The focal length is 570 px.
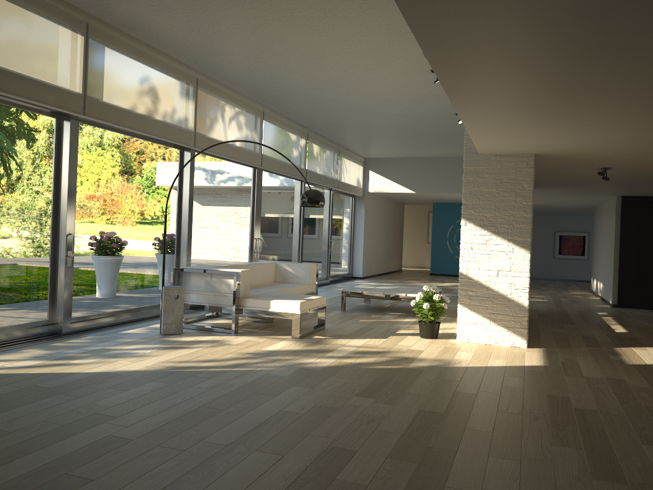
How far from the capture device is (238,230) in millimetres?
8390

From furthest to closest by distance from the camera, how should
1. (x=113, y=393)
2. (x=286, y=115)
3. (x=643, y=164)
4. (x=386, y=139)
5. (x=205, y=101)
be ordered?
(x=386, y=139) → (x=286, y=115) → (x=205, y=101) → (x=643, y=164) → (x=113, y=393)

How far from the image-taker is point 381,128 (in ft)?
33.9

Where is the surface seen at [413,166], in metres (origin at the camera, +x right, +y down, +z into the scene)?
(2.13, -1.74, 13.85)

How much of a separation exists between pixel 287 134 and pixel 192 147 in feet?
9.75

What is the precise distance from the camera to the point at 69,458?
2539 mm

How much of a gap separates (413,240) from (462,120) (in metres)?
17.1

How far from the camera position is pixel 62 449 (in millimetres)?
2637

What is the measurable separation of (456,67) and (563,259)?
15.4 meters

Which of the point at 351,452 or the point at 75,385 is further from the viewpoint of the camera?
the point at 75,385

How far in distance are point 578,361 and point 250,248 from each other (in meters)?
5.12

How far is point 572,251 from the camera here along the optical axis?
16.8 m

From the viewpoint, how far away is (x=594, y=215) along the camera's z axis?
13.2m

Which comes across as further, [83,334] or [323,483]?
[83,334]

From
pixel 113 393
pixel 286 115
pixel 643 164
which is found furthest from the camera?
pixel 286 115

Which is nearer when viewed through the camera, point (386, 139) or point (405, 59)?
point (405, 59)

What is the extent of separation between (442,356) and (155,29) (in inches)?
167

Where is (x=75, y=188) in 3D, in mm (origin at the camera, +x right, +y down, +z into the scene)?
(-2410, -472, 5431)

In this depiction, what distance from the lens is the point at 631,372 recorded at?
15.5 feet

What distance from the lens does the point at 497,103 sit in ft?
12.1

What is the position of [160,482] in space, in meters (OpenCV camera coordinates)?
(-0.69, 1.01, 2.34)

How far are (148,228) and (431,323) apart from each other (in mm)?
3380

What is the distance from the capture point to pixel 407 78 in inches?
277
